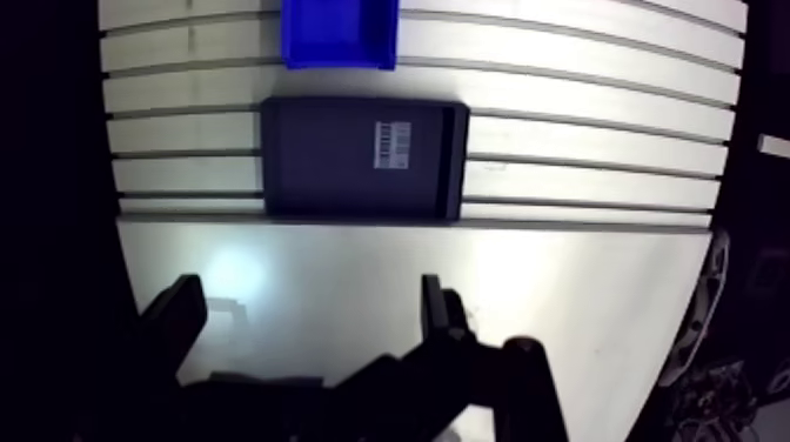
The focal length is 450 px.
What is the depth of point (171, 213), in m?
0.50
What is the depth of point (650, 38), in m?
0.42
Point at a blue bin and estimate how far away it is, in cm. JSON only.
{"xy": [339, 31], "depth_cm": 41.9}
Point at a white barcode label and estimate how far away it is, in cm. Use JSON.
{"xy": [393, 132], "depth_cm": 46.2}
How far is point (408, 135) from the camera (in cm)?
46.4
